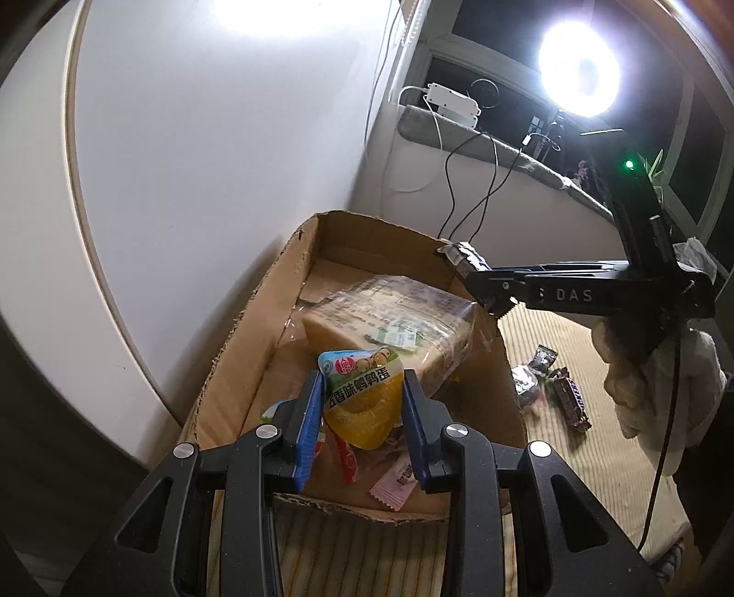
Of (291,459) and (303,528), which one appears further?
(303,528)

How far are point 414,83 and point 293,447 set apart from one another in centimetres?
136.5

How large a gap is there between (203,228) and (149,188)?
0.051 meters

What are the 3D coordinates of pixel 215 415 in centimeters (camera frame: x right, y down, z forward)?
(-7.1, 5.4, 11.7)

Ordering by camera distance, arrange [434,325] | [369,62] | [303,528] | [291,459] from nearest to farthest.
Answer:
1. [291,459]
2. [303,528]
3. [434,325]
4. [369,62]

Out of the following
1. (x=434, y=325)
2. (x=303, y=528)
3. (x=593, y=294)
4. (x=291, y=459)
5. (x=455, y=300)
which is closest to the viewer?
(x=291, y=459)

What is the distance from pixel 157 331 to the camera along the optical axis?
4.40 inches

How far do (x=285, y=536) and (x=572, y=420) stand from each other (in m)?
0.278

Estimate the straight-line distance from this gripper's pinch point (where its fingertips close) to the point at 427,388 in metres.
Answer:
0.041

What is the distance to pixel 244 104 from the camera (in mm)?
113

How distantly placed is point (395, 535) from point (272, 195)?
254 mm

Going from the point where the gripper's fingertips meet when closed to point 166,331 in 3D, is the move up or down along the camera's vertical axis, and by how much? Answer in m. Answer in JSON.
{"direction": "up", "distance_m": 0.021}

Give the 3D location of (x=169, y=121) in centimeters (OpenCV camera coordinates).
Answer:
(-7.3, -7.0, 7.2)

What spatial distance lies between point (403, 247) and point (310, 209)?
12.6 centimetres

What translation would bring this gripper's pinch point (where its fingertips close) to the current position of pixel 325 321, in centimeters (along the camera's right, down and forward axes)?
(-2.4, -2.4, 5.9)

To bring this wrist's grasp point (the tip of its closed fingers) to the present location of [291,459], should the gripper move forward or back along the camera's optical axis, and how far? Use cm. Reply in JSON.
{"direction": "back", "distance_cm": 6.1}

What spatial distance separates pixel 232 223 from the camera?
0.524 feet

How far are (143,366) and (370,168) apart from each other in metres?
0.603

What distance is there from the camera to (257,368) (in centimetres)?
17.3

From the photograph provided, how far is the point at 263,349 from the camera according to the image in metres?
0.183

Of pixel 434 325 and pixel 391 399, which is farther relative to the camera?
pixel 434 325

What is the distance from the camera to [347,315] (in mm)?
189

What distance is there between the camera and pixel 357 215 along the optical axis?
0.278 m

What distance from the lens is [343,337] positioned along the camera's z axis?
17.4cm

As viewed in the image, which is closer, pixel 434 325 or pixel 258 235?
pixel 434 325

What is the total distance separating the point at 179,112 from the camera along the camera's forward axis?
7.4cm

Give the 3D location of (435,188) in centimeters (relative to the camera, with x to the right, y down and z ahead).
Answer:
(16.6, -26.6, 58.8)
